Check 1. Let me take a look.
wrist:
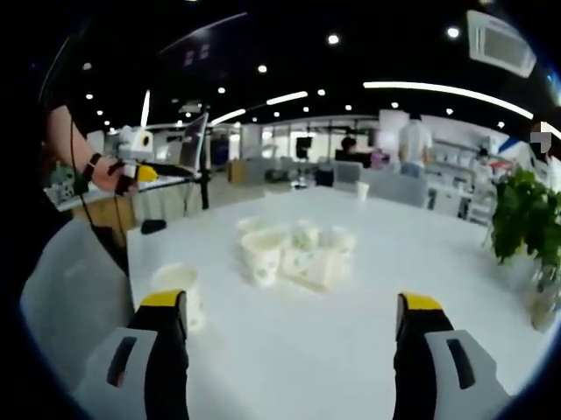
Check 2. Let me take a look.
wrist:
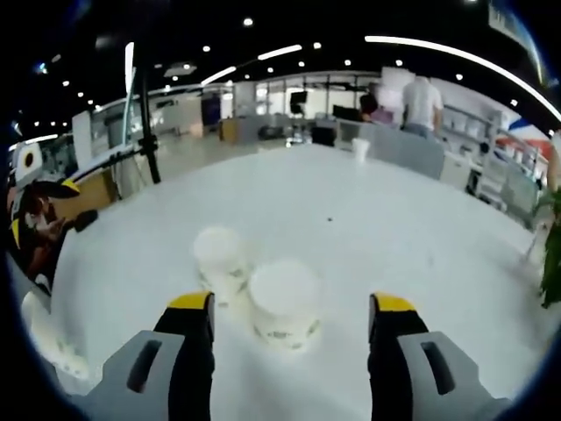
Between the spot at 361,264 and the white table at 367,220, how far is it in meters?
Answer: 0.12 m.
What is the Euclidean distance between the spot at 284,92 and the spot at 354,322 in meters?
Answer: 6.30 m.
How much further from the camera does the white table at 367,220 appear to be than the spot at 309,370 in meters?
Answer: 0.21 m.
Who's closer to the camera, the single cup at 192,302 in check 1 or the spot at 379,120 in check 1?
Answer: The single cup at 192,302 in check 1.
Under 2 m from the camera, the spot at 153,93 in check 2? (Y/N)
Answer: N.
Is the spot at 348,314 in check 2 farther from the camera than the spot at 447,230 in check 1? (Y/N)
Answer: N.
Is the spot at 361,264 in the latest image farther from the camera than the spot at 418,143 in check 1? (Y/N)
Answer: N.
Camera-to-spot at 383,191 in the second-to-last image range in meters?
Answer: 1.07 m.
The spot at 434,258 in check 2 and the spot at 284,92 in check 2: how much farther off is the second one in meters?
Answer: 4.81 m.
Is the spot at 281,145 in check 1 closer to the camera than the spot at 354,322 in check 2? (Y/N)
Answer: N.
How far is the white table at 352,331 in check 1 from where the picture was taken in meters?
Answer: 0.21 m.
